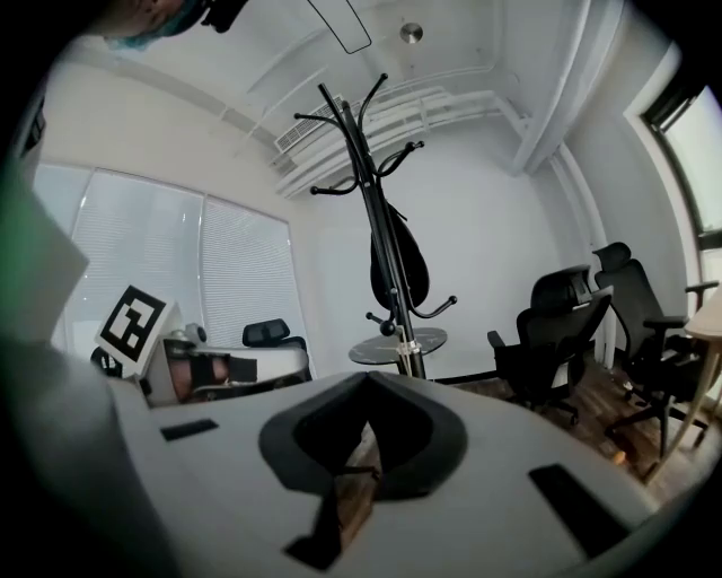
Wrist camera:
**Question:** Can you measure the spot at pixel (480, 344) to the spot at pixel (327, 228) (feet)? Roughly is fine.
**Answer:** 7

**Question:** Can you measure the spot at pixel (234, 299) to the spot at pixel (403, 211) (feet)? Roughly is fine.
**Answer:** 6

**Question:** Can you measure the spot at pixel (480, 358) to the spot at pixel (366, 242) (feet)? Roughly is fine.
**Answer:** 6

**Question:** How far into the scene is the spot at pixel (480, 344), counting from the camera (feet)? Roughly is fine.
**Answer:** 5

